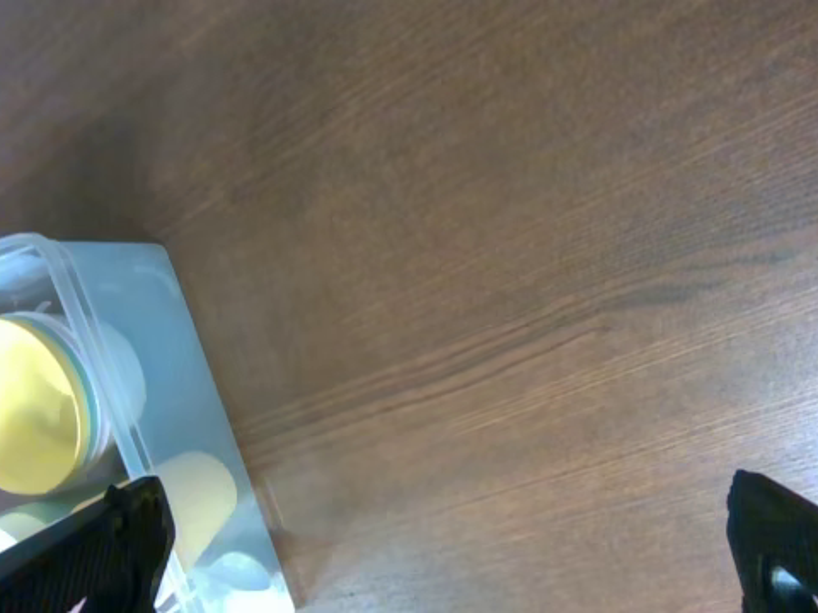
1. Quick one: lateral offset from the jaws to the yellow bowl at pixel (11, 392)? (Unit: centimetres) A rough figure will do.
28 cm left.
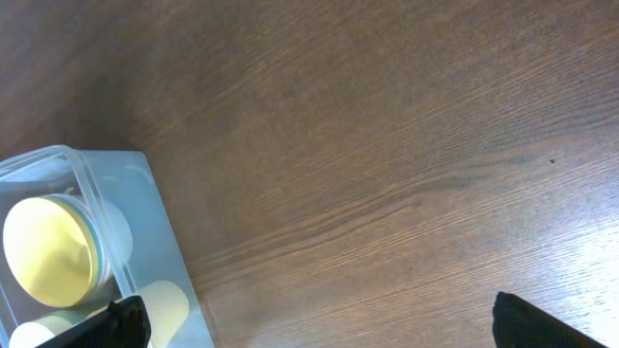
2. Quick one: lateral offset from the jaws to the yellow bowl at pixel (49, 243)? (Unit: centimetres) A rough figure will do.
28 cm left.
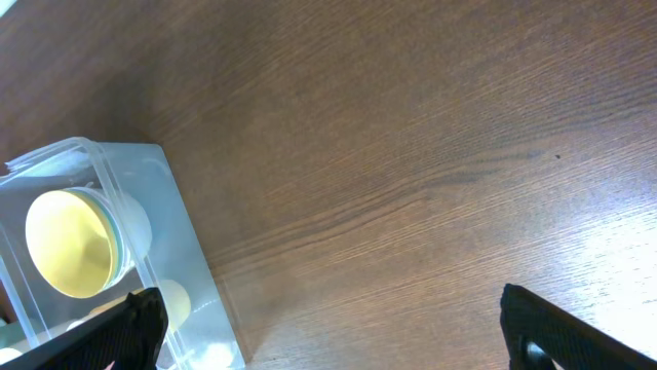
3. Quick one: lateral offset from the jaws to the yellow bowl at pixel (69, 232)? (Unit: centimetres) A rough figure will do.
28 cm left.
